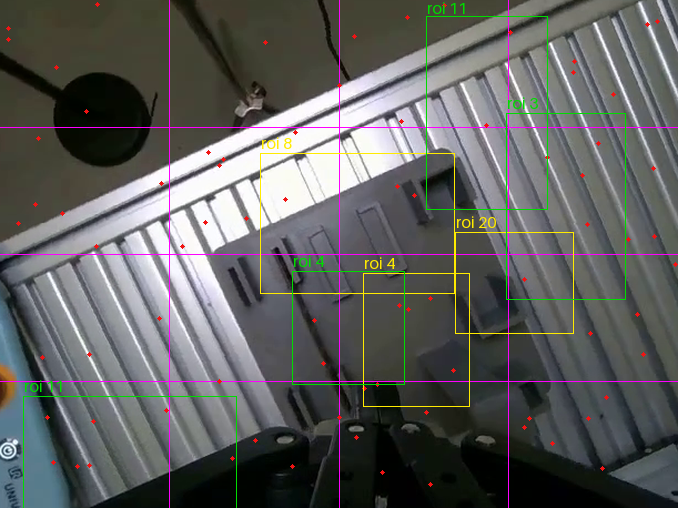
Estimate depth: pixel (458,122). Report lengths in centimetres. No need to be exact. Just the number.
35
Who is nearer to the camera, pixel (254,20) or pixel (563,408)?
pixel (563,408)
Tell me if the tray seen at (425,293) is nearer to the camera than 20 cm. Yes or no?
no
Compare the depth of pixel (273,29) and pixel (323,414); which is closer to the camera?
pixel (323,414)
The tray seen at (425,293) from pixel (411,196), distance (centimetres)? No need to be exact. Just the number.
8
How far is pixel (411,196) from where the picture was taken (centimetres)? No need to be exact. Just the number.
33
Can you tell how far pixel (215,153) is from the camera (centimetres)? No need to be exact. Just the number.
35
